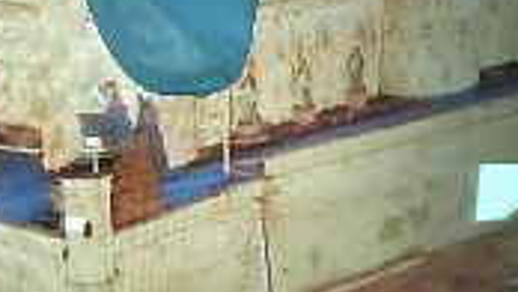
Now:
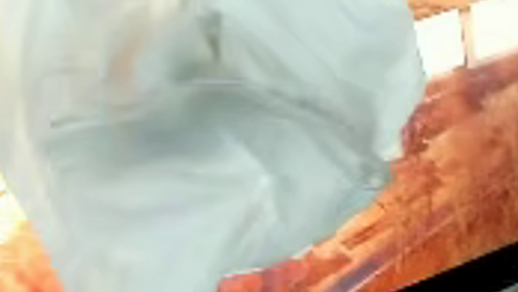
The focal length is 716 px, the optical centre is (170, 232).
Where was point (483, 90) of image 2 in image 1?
out of view
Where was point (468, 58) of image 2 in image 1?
out of view
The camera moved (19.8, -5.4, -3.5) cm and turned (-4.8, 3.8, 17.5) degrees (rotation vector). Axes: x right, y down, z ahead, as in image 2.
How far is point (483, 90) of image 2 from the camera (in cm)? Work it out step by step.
In image 1: out of view, so can't triangulate
Estimated depth ≈ 50.3 cm
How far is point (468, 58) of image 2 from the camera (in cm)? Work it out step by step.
In image 1: out of view, so can't triangulate
Estimated depth ≈ 49.2 cm
